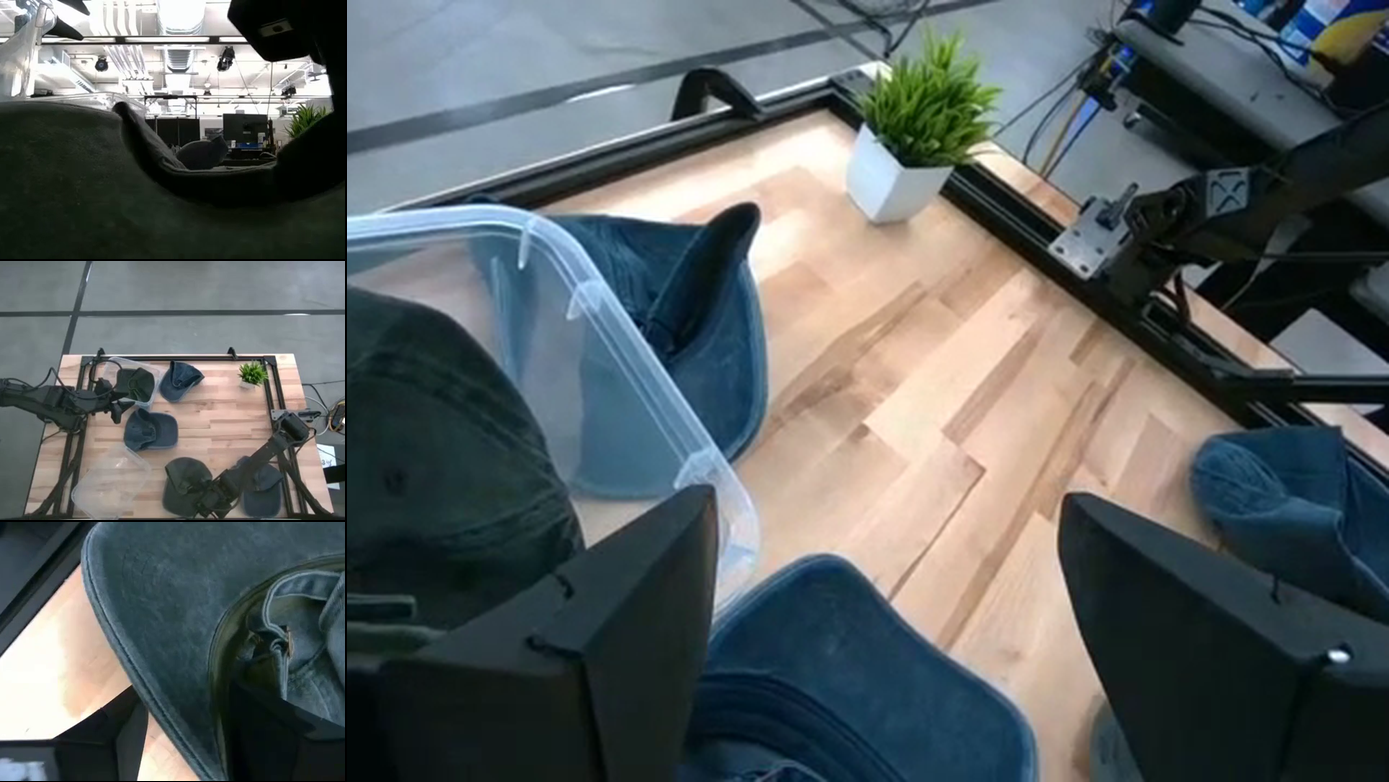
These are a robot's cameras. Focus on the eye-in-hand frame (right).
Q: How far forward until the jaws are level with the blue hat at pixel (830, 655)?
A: roughly 0.197 metres
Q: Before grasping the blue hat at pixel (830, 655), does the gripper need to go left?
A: yes
